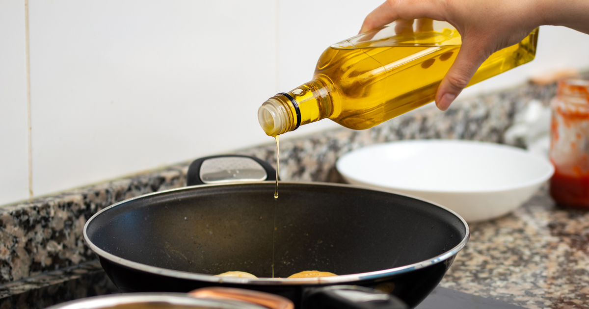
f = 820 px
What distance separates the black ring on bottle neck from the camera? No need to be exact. 64 centimeters
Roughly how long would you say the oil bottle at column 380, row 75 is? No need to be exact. 25 centimeters
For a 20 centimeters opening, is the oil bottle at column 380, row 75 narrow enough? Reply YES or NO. YES
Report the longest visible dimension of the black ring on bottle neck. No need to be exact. 3 centimeters
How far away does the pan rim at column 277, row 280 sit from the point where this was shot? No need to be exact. 52 centimeters
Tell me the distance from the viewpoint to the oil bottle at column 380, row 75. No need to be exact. 68 centimeters
